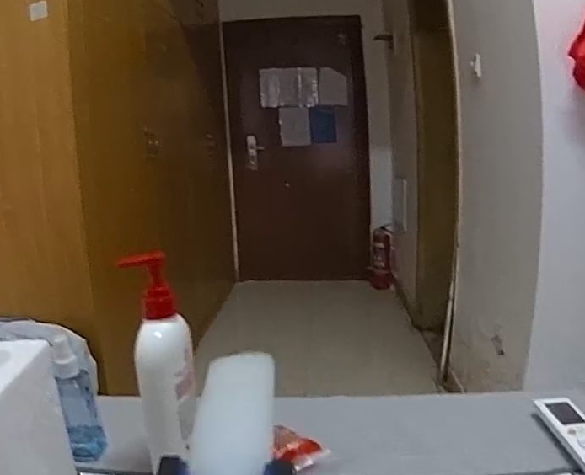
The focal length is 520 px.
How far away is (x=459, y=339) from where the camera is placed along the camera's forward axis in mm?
2033

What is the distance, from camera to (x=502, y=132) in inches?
59.86

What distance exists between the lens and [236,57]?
3784 mm

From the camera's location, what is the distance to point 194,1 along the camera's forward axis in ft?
9.594

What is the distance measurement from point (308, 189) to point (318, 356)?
1.663 m

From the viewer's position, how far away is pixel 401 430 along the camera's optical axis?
49.2 cm

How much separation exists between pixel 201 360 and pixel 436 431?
218.7cm

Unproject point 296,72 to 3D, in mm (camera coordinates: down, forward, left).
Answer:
(-1252, 3783, -54)

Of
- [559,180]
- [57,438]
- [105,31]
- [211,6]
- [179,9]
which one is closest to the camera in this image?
[57,438]

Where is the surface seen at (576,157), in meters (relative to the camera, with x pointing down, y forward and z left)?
(-0.242, 1.219, -0.752)

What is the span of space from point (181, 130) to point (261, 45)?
1.526 metres

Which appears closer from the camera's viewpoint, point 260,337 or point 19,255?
point 19,255

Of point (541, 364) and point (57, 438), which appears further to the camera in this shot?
point (541, 364)

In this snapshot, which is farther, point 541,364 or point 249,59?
point 249,59

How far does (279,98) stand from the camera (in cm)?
382.2

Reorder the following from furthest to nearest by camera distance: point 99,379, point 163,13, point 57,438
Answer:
1. point 163,13
2. point 99,379
3. point 57,438

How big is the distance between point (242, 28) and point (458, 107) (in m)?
2.300

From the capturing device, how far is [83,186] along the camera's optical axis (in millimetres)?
1440

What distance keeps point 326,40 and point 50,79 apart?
2760 millimetres

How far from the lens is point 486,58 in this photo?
160.4 cm

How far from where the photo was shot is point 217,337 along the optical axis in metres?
2.869

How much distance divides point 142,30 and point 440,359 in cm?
203.0

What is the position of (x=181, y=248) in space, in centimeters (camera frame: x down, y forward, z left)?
(5.1, 251.3, 54.3)
